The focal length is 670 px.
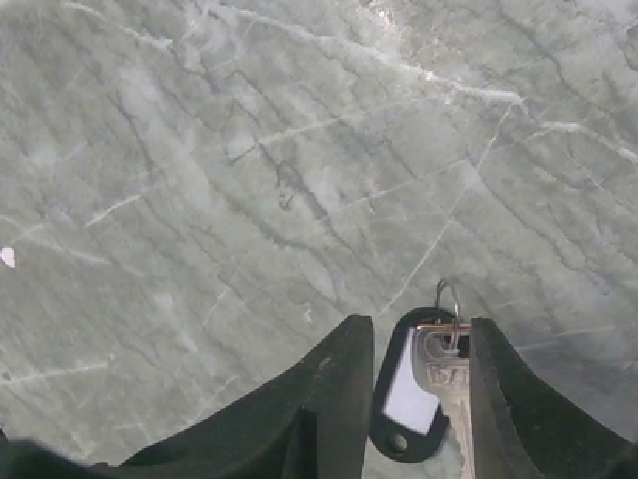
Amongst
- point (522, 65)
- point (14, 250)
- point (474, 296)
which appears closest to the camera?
point (522, 65)

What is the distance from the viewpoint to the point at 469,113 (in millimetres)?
155

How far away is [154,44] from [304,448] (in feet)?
0.512

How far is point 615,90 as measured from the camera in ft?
0.439

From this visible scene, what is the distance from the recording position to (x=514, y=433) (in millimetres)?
79

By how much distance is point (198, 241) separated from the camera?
8.52 inches

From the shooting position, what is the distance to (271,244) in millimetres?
200

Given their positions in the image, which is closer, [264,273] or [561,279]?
[561,279]

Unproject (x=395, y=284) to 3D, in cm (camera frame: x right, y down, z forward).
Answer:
(2.1, 1.2, 17.8)

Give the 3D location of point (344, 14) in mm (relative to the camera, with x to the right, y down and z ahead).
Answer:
(7, -55, 168)

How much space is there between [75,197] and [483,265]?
0.149 meters

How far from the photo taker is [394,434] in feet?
0.615

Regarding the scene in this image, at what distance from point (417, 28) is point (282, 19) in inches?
1.55

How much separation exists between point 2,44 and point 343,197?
141mm

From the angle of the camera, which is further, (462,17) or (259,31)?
(259,31)

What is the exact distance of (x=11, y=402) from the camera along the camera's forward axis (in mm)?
303

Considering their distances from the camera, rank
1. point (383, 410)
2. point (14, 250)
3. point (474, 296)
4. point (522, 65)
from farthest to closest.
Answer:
point (14, 250)
point (383, 410)
point (474, 296)
point (522, 65)

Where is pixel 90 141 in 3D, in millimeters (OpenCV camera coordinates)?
(-72, -31, 234)

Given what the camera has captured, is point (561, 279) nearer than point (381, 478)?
Yes

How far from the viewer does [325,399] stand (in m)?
0.096

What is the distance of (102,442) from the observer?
0.272m

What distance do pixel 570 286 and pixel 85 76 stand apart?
16.4 cm
